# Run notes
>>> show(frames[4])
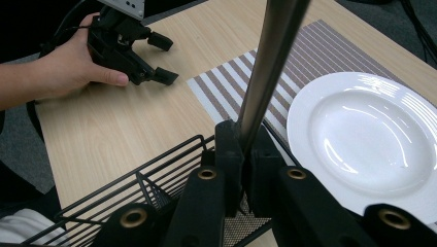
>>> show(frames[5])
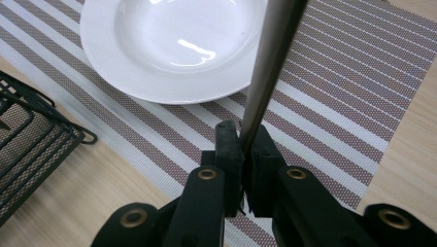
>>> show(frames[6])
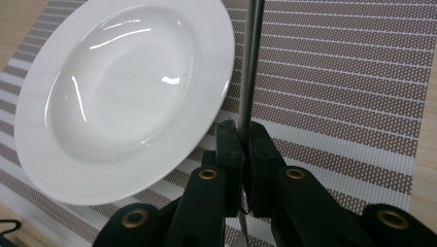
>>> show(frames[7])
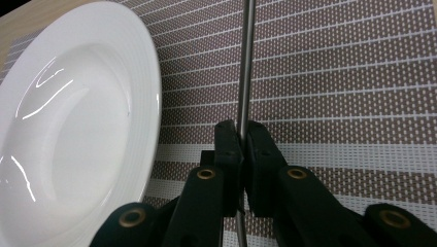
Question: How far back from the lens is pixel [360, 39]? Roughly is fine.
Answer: Approx. 11 cm.

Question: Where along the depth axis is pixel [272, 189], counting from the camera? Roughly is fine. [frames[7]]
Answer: Approx. 7 cm.

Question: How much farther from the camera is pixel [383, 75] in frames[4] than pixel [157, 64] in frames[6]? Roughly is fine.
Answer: 16 cm.

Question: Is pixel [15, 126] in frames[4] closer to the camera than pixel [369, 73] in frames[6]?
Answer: No.

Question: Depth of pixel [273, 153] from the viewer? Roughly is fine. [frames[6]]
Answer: Approx. 8 cm.

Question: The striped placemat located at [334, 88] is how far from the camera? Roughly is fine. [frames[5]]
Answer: Approx. 22 cm.

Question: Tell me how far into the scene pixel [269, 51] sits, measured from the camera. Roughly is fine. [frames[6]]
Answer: Approx. 19 cm.

